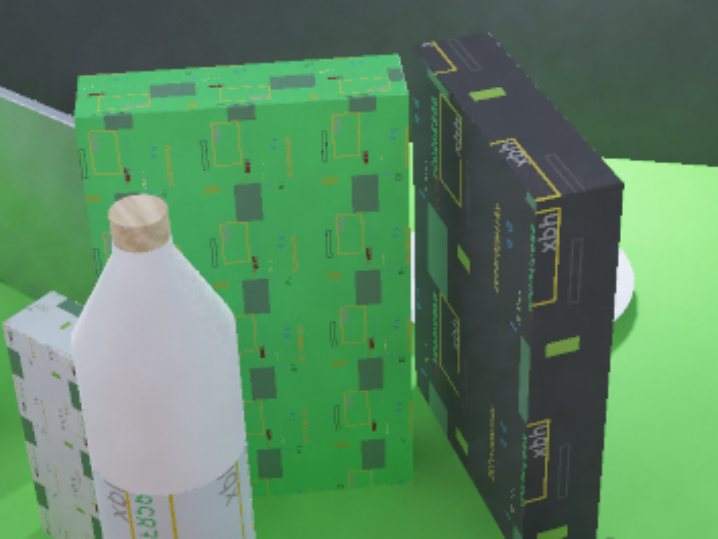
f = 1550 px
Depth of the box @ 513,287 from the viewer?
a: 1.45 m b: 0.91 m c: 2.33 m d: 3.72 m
b
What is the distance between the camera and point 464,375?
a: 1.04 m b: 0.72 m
a
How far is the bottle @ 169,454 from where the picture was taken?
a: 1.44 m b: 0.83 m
b
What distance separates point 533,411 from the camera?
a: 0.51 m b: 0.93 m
b
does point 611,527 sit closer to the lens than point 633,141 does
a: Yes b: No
a
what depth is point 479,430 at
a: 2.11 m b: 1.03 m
b
